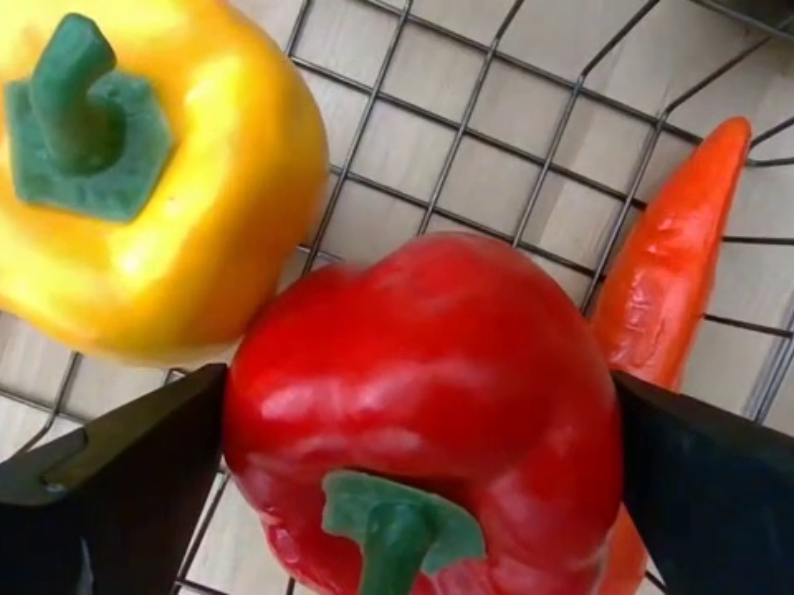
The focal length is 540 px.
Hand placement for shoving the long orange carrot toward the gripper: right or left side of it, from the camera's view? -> Right
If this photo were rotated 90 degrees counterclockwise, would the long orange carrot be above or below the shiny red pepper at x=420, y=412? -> Above
